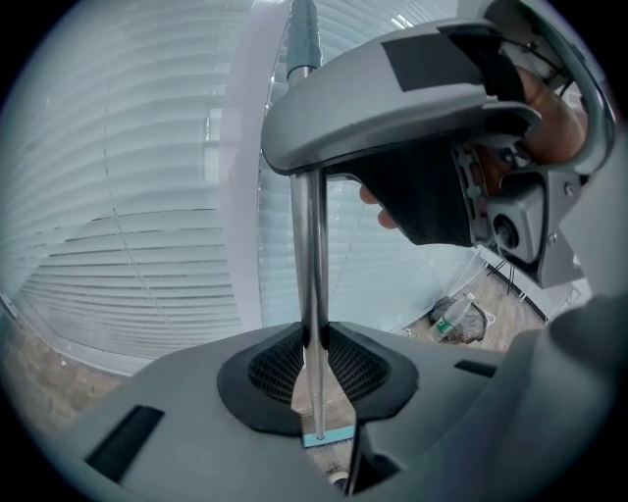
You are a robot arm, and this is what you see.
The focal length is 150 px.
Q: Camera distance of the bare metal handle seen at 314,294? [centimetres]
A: Roughly 9.7 cm
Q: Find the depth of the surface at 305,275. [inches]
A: Roughly 3.8 in
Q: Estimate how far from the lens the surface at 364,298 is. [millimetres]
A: Roughly 363 mm
